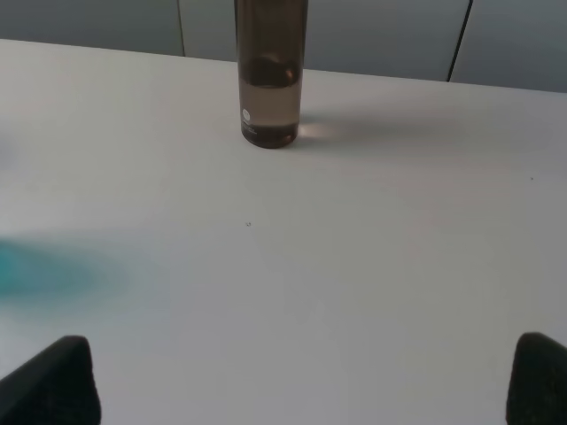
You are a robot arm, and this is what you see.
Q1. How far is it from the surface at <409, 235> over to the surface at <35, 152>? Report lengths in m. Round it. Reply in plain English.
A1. Measured in 3D, the distance from the surface at <409, 235> to the surface at <35, 152> is 0.37 m.

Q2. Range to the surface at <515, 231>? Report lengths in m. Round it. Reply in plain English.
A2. The range from the camera to the surface at <515, 231> is 0.50 m.

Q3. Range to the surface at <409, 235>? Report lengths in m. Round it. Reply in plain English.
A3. By my estimate, the surface at <409, 235> is 0.49 m from the camera.

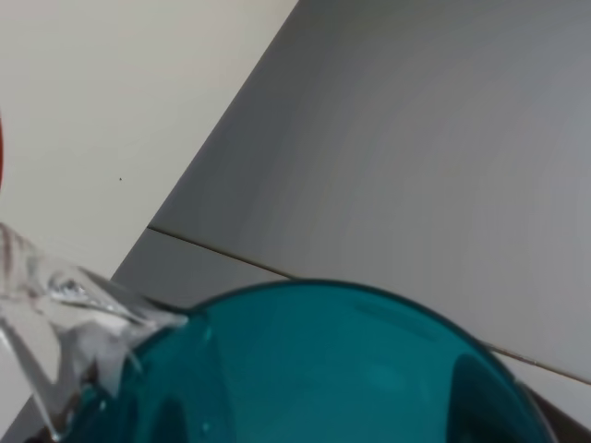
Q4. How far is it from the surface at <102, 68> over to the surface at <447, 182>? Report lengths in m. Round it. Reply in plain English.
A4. Measured in 3D, the distance from the surface at <102, 68> to the surface at <447, 182> is 0.28 m.

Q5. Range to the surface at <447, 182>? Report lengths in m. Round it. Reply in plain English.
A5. The range from the camera to the surface at <447, 182> is 0.45 m.

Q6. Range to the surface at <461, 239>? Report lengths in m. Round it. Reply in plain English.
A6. By my estimate, the surface at <461, 239> is 0.43 m from the camera.

